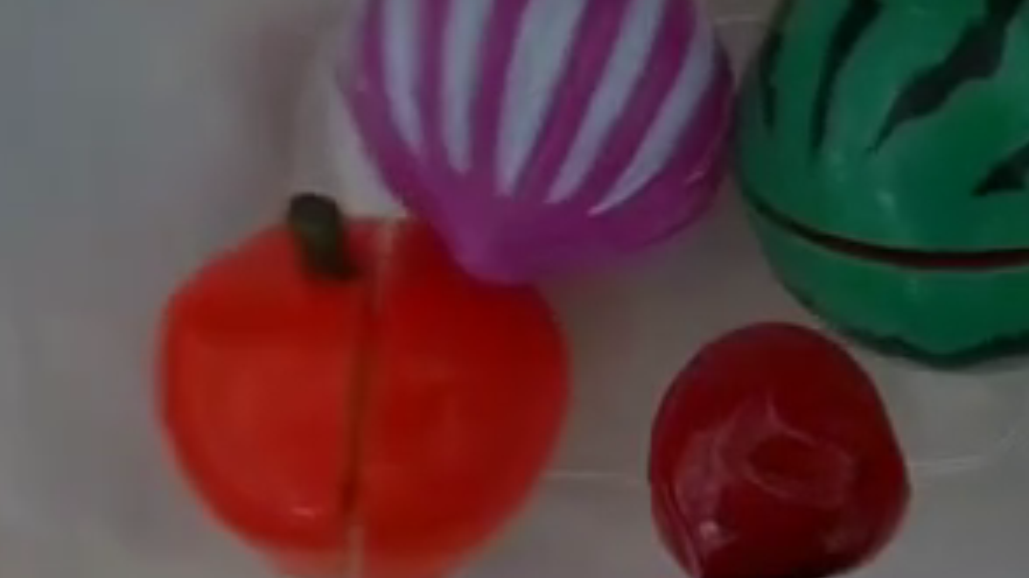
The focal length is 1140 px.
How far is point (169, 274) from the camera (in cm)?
19.9
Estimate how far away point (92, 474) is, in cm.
21.3
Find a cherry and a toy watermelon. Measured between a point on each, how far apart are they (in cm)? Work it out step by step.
Cherry: at (778, 471), depth ≈ 10.1 cm
Toy watermelon: at (981, 110), depth ≈ 12.3 cm
Offset in the image plane ≈ 4.6 cm
Depth offset = 12.3 - 10.1 = 2.2 cm
Distance = √(offset in the image plane² + depth offset²) = √(4.6² + 2.2²) = 5.1 cm
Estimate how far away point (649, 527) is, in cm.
20.6
